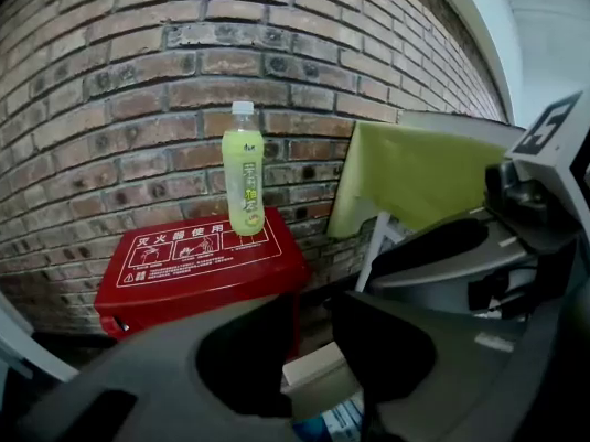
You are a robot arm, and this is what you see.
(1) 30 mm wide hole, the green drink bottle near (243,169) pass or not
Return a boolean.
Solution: False
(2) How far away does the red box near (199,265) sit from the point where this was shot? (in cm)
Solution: 22.9 cm, roughly.
